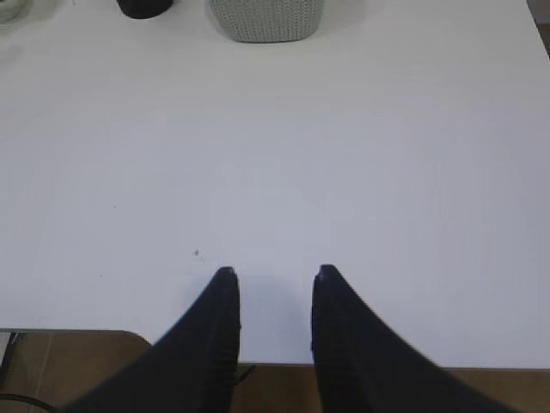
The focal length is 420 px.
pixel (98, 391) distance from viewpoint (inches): 2.6
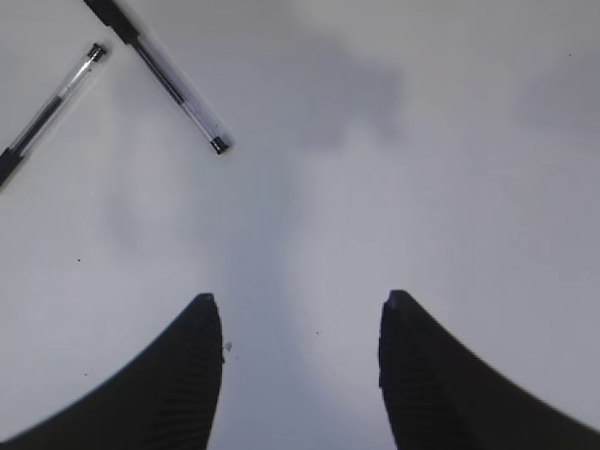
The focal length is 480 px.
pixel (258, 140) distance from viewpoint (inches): 11.3
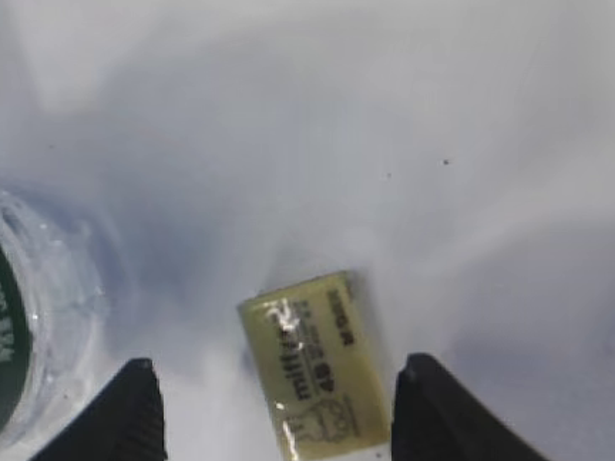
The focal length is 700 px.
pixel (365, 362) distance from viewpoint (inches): 5.0
